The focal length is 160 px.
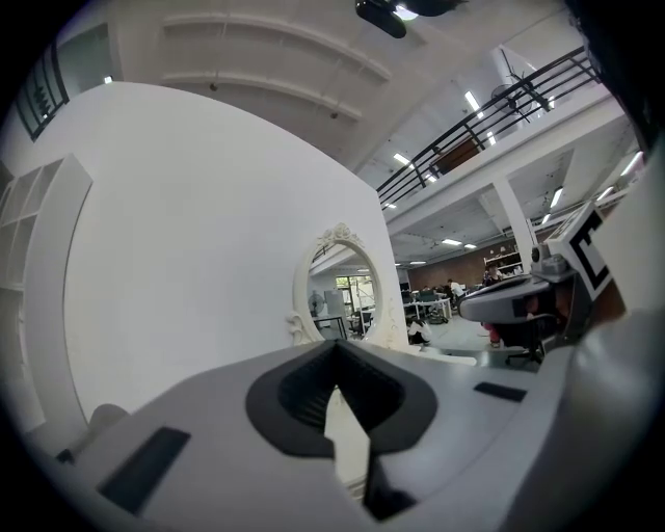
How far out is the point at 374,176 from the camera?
5.331 m

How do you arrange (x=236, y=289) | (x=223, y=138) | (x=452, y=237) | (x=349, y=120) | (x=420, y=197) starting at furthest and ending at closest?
(x=452, y=237) > (x=349, y=120) > (x=420, y=197) > (x=223, y=138) > (x=236, y=289)

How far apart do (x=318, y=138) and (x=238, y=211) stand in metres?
4.820

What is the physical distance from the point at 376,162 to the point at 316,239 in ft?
19.634

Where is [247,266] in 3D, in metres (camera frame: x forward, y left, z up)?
(0.615, 0.356, -0.005)

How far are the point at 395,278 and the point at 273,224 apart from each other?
83.2 centimetres

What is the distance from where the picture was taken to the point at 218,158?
63.9 cm

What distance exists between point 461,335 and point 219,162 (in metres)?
5.218

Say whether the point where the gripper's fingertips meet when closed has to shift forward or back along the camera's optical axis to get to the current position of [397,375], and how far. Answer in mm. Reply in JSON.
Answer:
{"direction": "back", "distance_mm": 51}

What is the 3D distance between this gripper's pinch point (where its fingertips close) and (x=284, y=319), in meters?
0.596

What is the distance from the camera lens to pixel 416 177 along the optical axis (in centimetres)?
293.1

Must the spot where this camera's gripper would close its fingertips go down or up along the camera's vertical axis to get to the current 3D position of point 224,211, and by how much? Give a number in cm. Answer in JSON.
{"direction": "up", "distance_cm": 29.8}

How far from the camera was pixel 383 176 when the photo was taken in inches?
212.23

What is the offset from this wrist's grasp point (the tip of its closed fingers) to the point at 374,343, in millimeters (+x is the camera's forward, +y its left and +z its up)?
(690, -224, -378)

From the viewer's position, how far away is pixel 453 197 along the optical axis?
2220mm

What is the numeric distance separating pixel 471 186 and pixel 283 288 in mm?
3157

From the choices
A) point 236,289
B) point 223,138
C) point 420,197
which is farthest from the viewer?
point 420,197

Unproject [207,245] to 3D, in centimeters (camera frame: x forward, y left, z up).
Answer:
(55.0, 52.0, 8.2)

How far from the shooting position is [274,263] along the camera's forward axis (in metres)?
0.673

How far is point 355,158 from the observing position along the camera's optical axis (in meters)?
4.182

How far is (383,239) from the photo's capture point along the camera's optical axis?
1.097 meters

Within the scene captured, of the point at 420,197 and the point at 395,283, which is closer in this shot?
the point at 395,283

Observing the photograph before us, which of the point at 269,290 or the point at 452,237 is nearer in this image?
the point at 269,290

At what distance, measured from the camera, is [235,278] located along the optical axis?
22.82 inches

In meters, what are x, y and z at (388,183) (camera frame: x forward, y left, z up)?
(3.590, -1.401, 2.074)

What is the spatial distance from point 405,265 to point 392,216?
340.0cm

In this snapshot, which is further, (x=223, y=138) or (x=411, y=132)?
(x=411, y=132)
